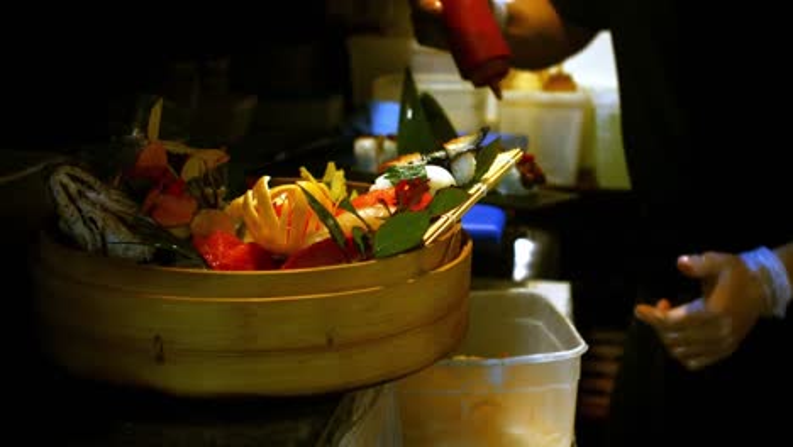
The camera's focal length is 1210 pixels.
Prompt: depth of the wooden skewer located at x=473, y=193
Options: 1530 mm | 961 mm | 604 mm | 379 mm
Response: 961 mm

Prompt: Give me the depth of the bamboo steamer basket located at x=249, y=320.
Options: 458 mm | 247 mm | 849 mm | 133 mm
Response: 849 mm

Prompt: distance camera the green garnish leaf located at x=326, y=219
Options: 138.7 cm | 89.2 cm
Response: 89.2 cm

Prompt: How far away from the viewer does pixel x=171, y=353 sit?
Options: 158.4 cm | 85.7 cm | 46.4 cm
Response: 85.7 cm

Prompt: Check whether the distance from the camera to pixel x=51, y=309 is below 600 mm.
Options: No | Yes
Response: No

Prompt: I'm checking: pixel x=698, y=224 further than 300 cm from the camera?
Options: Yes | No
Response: No

